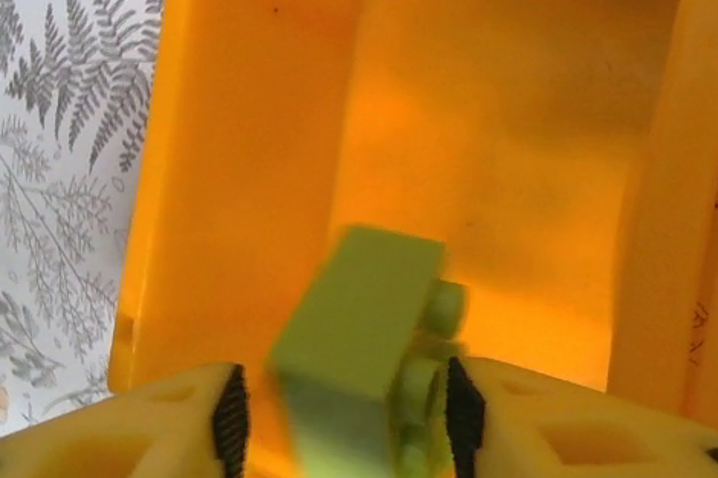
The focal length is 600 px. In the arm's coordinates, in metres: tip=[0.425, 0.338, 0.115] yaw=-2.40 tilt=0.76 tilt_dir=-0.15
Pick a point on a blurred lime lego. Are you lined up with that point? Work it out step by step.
Blurred lime lego: pixel (367, 329)
Where the gripper would land if it went straight down: (348, 387)
Offset right in the image ≈ 0.007 m
Offset up in the image ≈ 0.010 m
Image right, in the arm's axes = (cos(yaw), sin(yaw)) = (cos(-2.40), sin(-2.40)) = (-0.737, -0.675)
Image up, in the arm's axes = (-sin(yaw), cos(yaw)) = (0.675, -0.737)
Move = offset right × image right + offset up × image up = 0.007 × (-0.737, -0.675) + 0.010 × (0.675, -0.737) = (0.002, -0.012) m
New position = tip + move = (0.425, 0.338) + (0.002, -0.012) = (0.427, 0.326) m
Distance to move = √(0.002² + (-0.012)²) = 0.012 m
Lined up (within 0.02 m)? 0.012 < 0.02, so yes
